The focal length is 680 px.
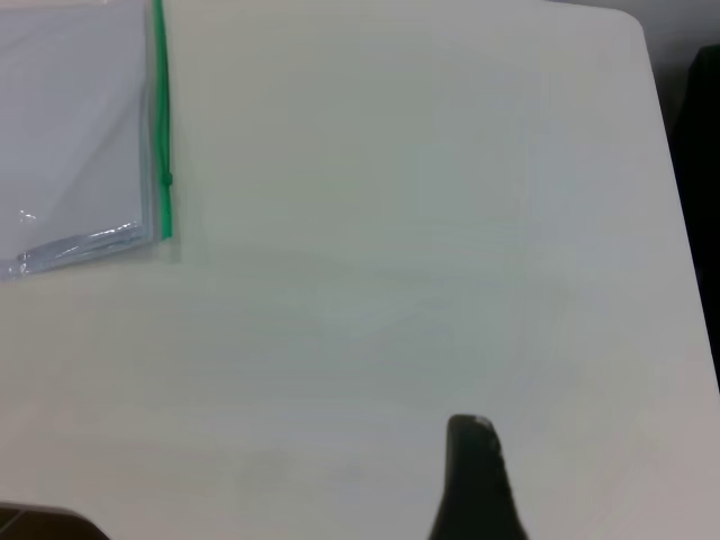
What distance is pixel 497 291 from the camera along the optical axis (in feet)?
1.74

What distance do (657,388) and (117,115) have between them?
493 millimetres

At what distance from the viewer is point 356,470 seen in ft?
1.50

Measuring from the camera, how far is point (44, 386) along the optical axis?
478 millimetres

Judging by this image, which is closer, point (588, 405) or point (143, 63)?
point (588, 405)

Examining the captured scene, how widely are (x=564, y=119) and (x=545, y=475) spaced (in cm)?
32.8

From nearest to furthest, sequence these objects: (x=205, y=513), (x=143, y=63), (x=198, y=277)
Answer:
(x=205, y=513) < (x=198, y=277) < (x=143, y=63)

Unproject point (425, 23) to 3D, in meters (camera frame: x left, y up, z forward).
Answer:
(-0.072, 0.253, 0.688)

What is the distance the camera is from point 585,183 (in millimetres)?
588

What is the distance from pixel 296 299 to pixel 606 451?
24.4cm

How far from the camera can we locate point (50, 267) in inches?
20.70

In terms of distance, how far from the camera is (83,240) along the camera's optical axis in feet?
1.77

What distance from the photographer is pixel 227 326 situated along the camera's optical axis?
1.660 feet

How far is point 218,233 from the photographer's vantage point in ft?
1.79

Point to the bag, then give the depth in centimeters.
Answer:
(68, 135), 59.2 centimeters

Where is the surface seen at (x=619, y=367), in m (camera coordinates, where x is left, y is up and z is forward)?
(-0.194, -0.067, 0.503)

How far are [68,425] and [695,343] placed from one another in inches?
17.85

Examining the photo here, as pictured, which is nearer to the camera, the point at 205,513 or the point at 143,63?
the point at 205,513
